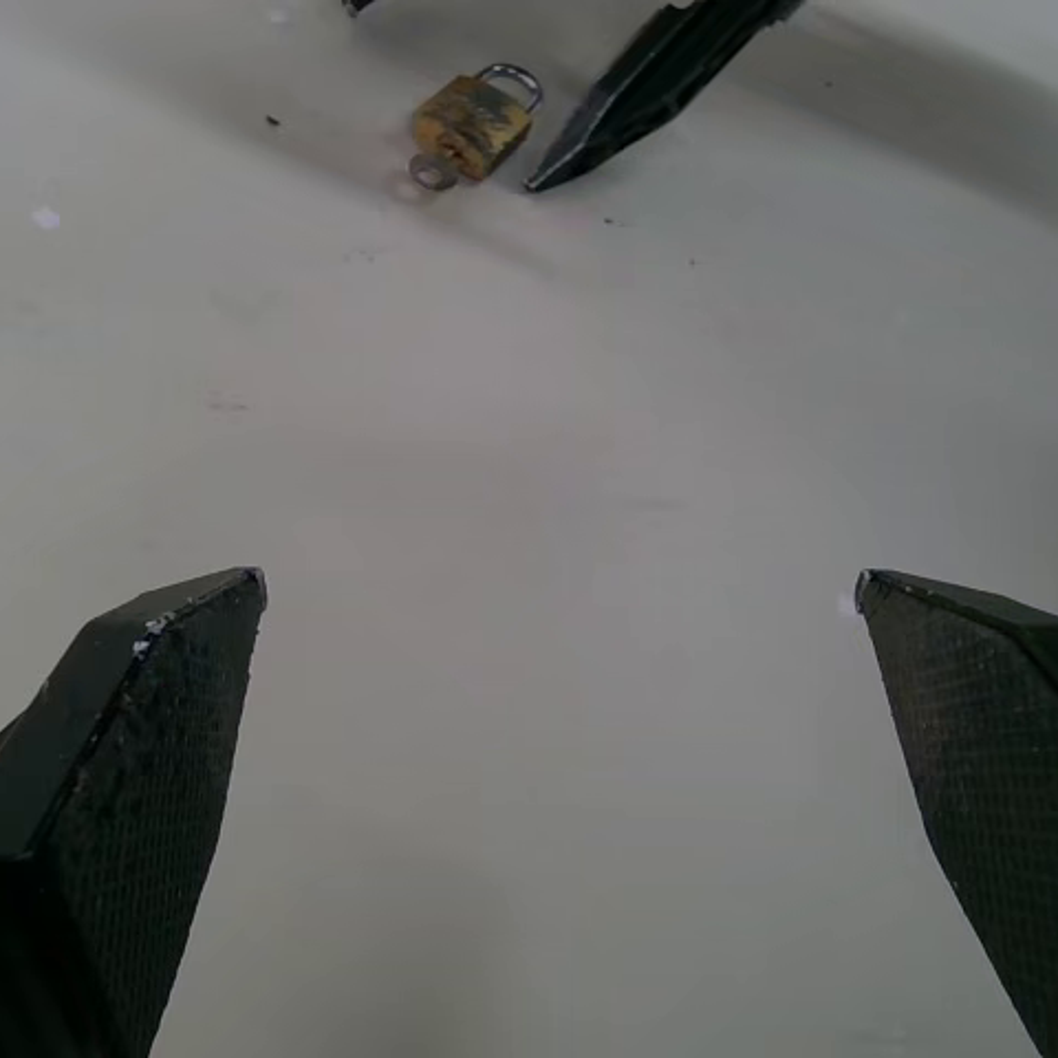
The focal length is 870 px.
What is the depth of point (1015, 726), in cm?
7.3
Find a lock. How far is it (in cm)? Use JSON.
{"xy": [472, 126], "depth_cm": 20.9}
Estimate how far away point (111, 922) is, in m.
0.063
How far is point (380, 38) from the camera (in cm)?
23.3
